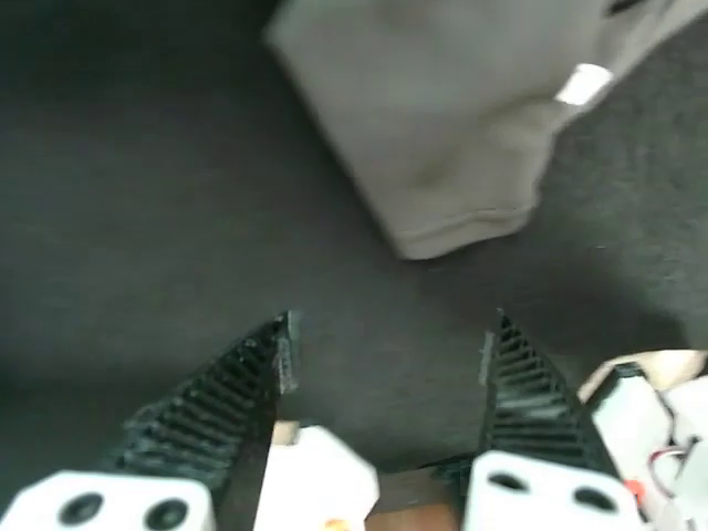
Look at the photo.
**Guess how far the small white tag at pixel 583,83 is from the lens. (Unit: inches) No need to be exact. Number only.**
8

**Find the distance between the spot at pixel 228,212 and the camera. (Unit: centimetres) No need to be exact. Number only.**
23

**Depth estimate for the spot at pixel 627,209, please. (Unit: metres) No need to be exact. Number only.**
0.22

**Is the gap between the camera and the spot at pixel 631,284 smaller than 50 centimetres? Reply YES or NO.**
YES.

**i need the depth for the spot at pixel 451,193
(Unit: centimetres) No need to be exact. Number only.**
22

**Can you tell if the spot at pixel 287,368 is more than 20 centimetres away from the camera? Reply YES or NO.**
NO.

